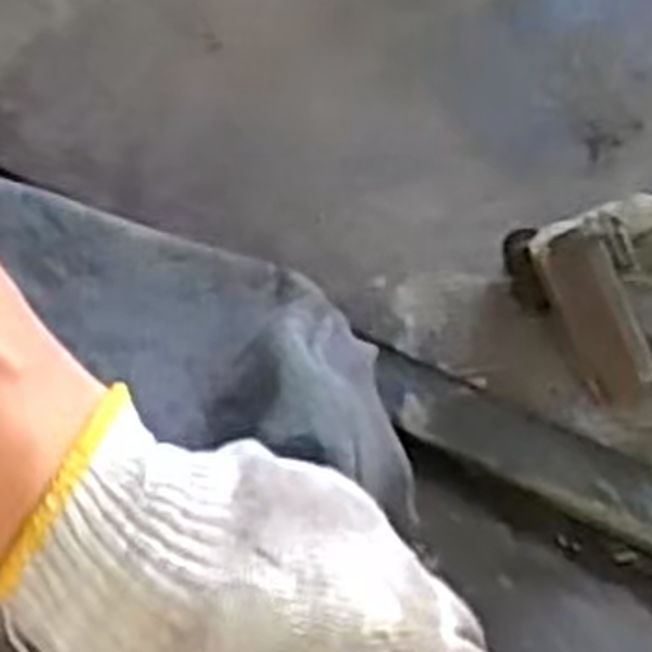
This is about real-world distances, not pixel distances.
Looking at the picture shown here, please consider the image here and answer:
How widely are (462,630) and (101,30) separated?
437 millimetres

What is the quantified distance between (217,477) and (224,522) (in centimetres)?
2.1

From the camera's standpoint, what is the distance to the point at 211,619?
0.353m

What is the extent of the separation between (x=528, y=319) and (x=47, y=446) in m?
0.291

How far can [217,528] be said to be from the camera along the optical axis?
1.201 feet

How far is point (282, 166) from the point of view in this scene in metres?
0.643

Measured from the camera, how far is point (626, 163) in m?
0.633

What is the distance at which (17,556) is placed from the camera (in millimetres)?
354

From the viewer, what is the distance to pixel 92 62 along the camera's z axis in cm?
69.1

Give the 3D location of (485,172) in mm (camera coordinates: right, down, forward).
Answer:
(80, -77, 638)

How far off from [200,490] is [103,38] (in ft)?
1.285

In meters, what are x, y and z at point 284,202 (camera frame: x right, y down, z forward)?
(-0.020, -0.061, 0.632)

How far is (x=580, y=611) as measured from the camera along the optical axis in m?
0.519

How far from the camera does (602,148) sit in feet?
2.104

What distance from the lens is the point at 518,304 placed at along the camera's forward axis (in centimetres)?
59.6

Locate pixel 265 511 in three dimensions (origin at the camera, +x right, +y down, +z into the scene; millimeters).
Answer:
(-16, 52, 371)
